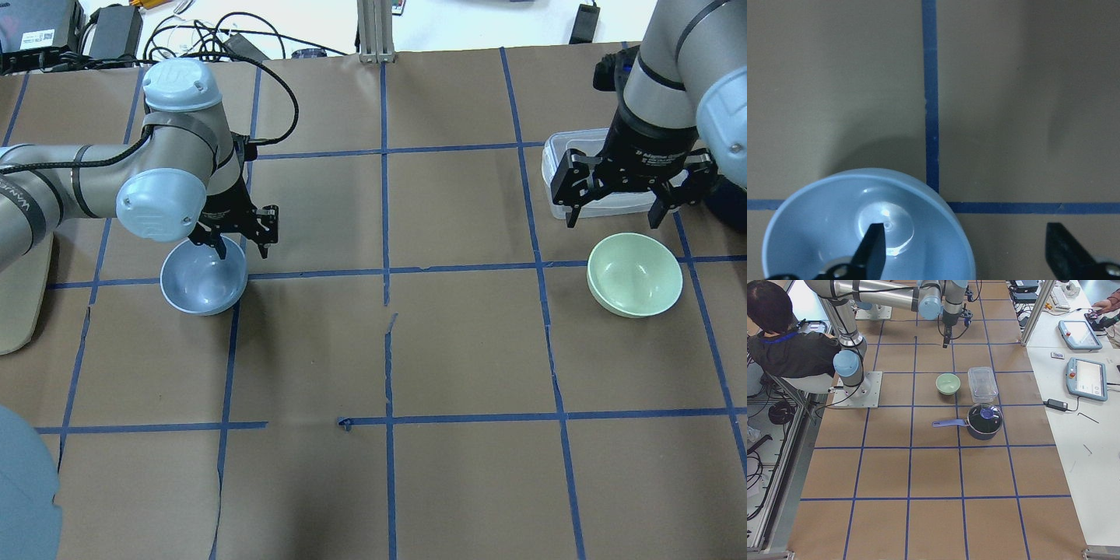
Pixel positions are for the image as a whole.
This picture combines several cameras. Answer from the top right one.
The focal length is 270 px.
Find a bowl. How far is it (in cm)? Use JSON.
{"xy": [817, 233], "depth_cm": 20.8}
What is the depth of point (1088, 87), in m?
0.19
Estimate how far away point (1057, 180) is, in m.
0.21
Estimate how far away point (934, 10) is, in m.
0.19
